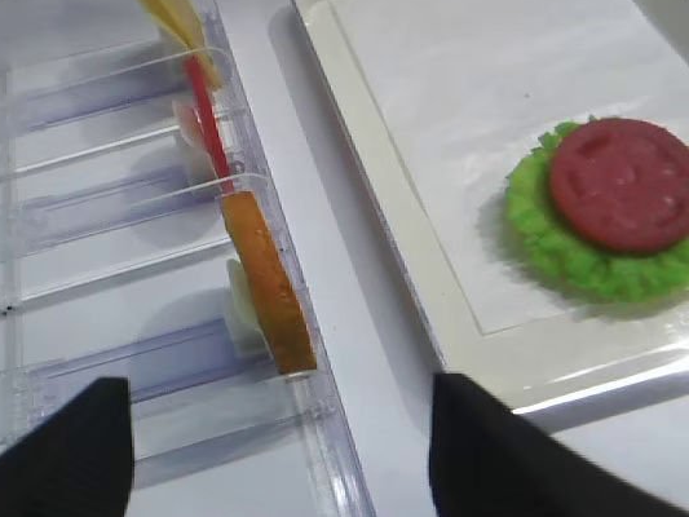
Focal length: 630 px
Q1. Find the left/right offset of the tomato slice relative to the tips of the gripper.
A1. right by 19.1 centimetres

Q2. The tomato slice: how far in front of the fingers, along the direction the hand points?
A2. 24.6 centimetres

